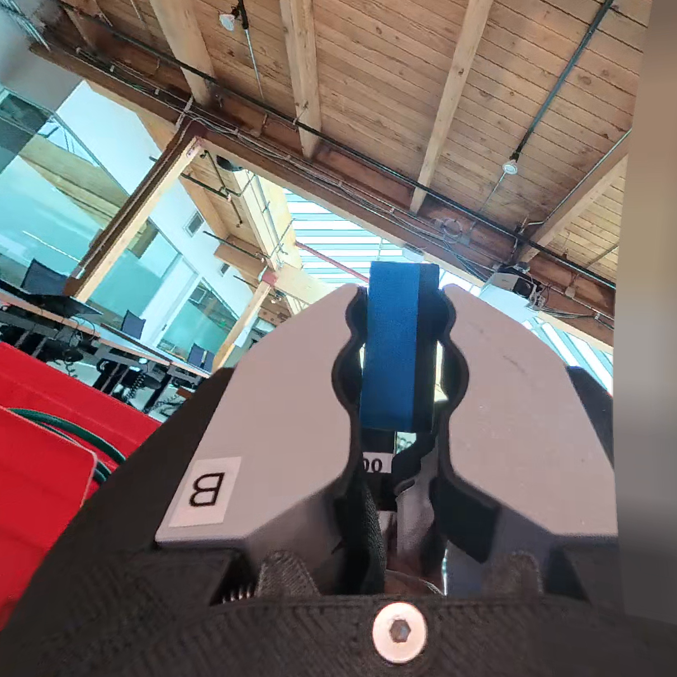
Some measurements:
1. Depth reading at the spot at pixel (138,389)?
4.82 metres
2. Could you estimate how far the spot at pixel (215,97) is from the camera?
4.90 metres
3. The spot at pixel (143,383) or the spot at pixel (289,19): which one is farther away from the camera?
The spot at pixel (143,383)
